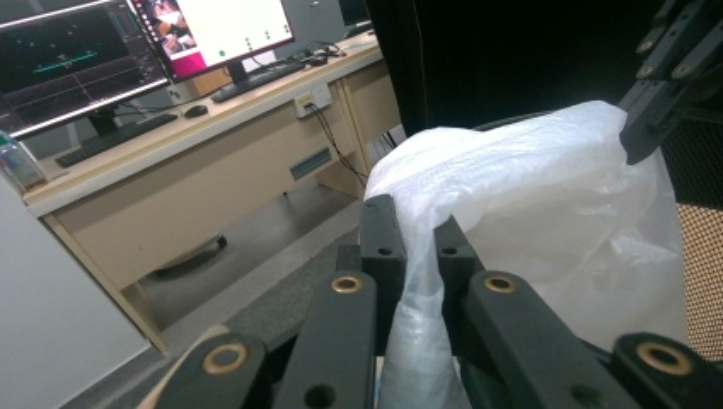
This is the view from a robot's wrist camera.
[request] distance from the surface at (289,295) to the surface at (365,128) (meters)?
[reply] ~0.851m
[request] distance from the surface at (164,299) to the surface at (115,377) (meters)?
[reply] ~0.438m
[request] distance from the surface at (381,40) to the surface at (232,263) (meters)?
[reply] ~1.239m
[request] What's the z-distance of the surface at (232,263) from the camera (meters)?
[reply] ~1.833m
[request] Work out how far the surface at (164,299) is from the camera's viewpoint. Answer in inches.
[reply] ~68.2in
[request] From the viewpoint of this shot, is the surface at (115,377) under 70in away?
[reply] yes
